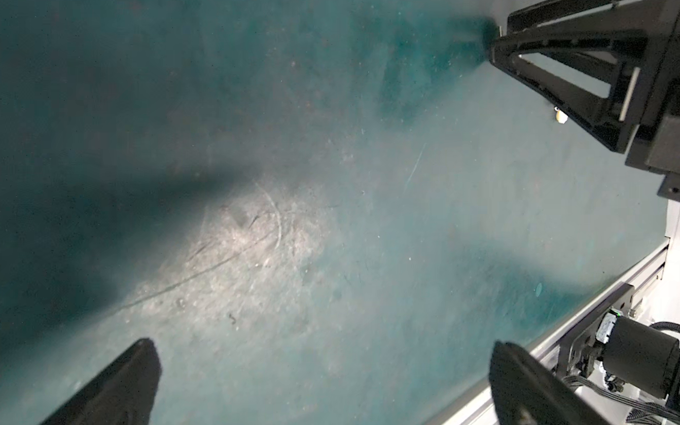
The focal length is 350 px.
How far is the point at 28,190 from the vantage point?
8.8 cm

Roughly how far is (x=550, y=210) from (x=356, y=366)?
0.691ft

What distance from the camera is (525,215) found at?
0.883ft

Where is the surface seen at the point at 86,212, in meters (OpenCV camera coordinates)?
(-0.073, 0.000, 0.098)

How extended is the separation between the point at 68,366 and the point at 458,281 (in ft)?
0.662

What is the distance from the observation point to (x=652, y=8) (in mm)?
137

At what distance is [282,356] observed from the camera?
157mm

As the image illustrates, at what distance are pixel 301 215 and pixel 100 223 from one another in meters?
0.070

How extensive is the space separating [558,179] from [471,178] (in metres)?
0.127

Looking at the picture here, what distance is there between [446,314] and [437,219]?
0.065 meters

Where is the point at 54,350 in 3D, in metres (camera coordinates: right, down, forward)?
(-0.084, 0.037, 0.103)

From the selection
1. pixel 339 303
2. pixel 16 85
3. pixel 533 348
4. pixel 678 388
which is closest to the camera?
pixel 16 85

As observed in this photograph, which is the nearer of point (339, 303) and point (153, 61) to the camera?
point (153, 61)

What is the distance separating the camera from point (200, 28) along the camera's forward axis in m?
0.102

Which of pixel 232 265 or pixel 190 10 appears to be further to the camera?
pixel 232 265

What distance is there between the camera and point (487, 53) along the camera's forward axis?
0.632 feet

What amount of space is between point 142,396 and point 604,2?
0.241m

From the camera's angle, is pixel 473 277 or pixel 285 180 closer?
pixel 285 180

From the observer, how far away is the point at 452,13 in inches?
6.62

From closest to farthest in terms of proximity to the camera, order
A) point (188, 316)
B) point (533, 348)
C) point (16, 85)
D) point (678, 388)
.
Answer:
point (16, 85)
point (188, 316)
point (533, 348)
point (678, 388)

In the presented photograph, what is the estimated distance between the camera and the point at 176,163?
109 millimetres

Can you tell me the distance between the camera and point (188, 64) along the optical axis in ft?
0.336

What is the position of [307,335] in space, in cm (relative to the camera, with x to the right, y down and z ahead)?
(-1.5, 5.1, 16.3)
